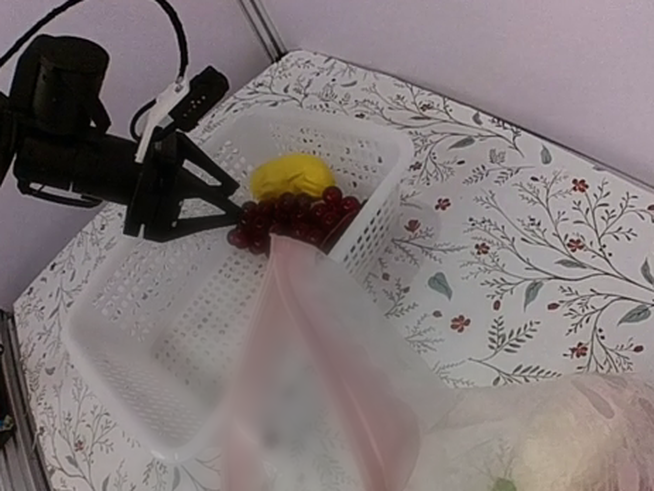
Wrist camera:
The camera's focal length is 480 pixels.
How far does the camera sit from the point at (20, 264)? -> 78 centimeters
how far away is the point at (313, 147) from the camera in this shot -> 52 centimeters
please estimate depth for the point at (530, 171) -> 48 centimeters
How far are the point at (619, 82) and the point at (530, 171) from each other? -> 14 centimeters
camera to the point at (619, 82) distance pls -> 37 centimeters
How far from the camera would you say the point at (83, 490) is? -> 45 centimeters
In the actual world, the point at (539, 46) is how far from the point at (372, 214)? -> 25 centimeters
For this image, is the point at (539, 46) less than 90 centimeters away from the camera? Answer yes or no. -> yes
